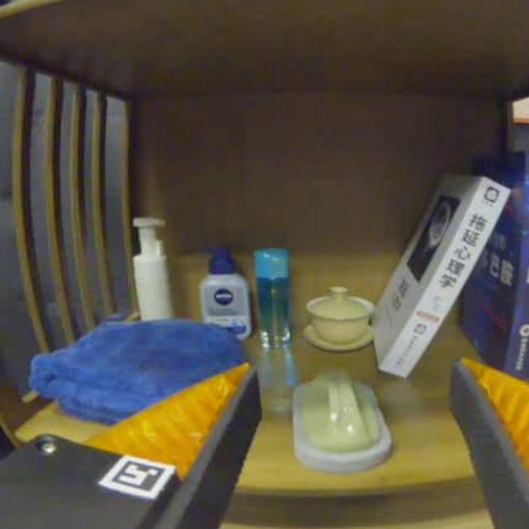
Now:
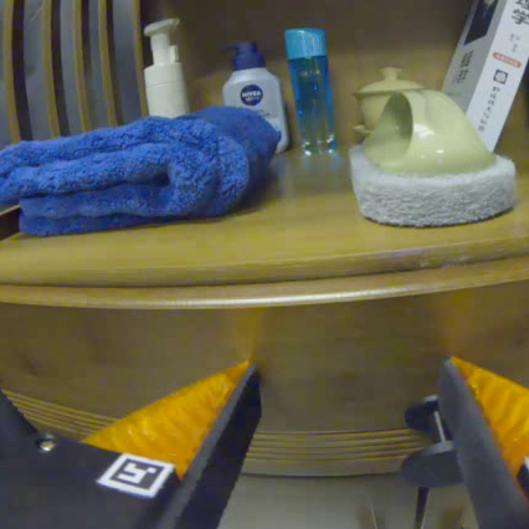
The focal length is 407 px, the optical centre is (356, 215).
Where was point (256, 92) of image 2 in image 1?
[227, 295]
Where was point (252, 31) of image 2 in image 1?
[229, 211]
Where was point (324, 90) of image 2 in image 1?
[283, 303]
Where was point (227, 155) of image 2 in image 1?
hidden
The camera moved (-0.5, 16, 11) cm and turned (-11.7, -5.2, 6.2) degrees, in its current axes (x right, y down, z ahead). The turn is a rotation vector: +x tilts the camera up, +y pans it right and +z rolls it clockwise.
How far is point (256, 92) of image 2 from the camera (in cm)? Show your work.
Match in image 1: (227, 295)
Lens distortion: too large to triangulate
Estimated depth ≈ 38.6 cm
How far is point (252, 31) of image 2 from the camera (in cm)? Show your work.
Match in image 1: (229, 211)
Lens distortion: too large to triangulate
Estimated depth ≈ 42.9 cm
